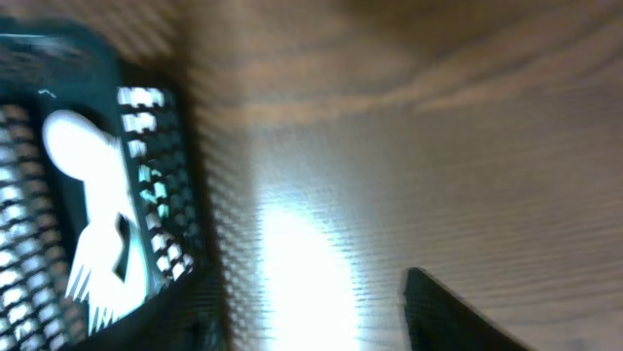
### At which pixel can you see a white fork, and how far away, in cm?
(92,224), 22 centimeters

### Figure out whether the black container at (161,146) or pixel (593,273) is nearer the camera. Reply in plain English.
Of pixel (593,273) and the black container at (161,146), the shallower in depth is the black container at (161,146).

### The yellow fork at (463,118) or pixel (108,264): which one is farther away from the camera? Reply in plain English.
There isn't a yellow fork in this view.

